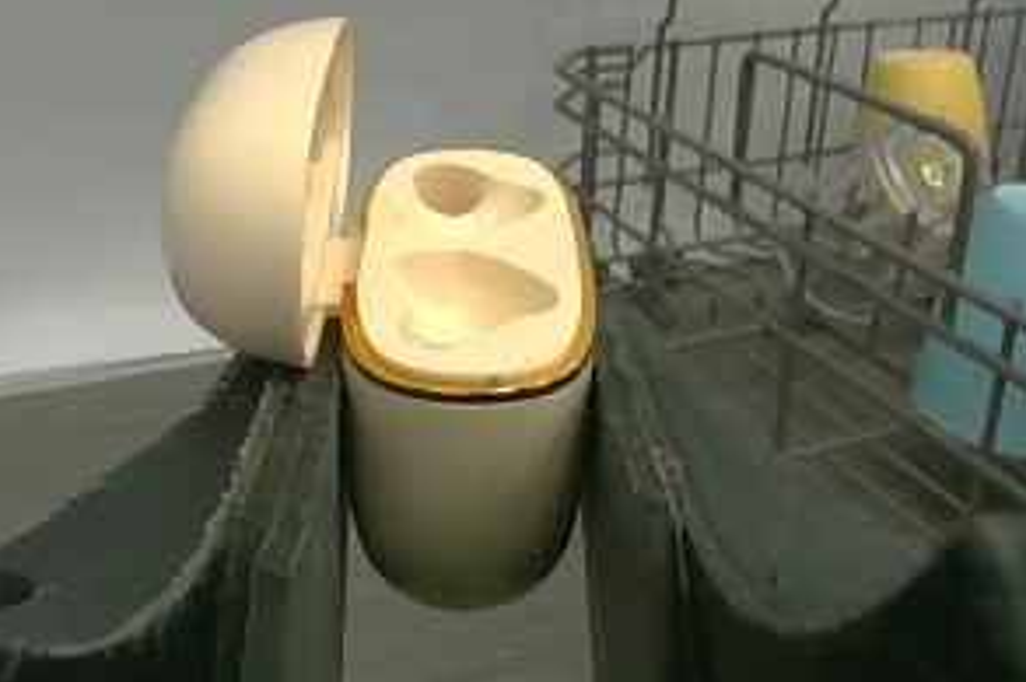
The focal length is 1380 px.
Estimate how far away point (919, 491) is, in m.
0.633
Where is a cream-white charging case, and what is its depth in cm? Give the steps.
Pixel: (463, 288)
Endpoints: (231, 52), (572, 513)
Span in pixels = √((572 − 231)² + (513 − 52)²) = 573 px
True span ≈ 5.1 cm
Depth = focal length × true span / span in pixels = 1380 × 5.1 / 573 = 12.3 cm
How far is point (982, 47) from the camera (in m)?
0.927
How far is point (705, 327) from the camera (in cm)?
78.2
